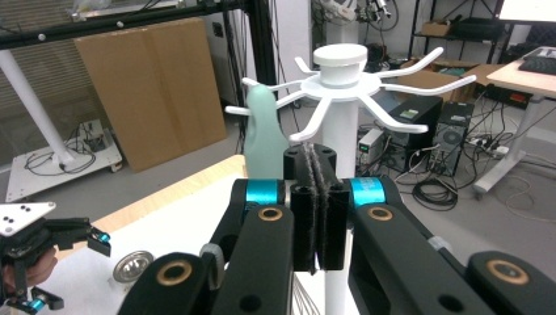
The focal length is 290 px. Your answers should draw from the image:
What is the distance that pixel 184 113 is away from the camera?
6.540ft

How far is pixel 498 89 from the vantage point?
2355mm

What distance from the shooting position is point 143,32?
1.646 metres

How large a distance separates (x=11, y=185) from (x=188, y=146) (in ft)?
3.748

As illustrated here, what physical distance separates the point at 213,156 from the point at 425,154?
1.377 m

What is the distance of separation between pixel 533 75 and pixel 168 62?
1880 mm

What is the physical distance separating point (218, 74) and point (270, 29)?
1190 millimetres

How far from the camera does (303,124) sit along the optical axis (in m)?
2.392

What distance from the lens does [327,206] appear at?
0.263ft

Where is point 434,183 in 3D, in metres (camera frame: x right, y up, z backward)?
(0.878, -0.148, -1.596)

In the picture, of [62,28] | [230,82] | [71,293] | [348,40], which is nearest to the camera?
[71,293]

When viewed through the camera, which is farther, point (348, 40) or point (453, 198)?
point (348, 40)

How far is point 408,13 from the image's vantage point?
2815 mm

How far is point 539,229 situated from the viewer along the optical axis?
4.275ft

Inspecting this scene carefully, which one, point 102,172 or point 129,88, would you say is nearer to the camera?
point 129,88

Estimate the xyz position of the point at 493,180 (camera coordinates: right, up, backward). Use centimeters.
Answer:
(113.3, -12.5, -148.9)

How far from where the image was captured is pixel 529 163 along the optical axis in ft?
5.534

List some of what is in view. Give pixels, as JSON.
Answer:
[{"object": "mint handle", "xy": [264, 138]}]
